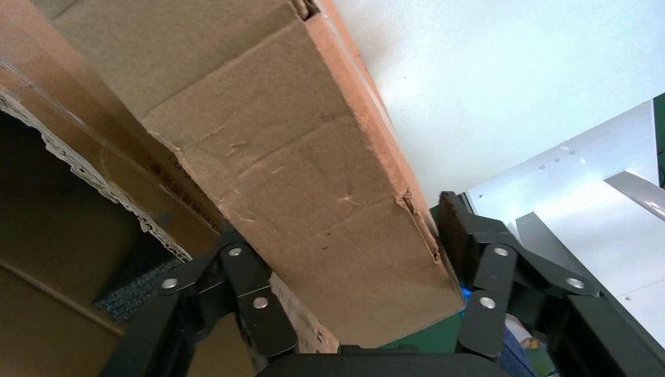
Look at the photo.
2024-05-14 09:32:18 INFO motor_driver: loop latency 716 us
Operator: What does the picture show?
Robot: A black gripper is positioned around a brown cardboard box flap, with a white surface and metallic-looking parts on the right.
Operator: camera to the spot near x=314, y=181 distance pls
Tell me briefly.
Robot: Roughly 10.6 centimeters.
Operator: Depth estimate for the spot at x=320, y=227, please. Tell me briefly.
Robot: About 11.5 centimeters from the camera.
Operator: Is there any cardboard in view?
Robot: Yes, there is brown cardboard in view.
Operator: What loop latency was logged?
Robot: The logged loop latency was 716 us.
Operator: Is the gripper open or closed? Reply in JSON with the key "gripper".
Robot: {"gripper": "open"}
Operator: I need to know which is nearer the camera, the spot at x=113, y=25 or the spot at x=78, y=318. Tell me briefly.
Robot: The spot at x=113, y=25 is the nearer one.
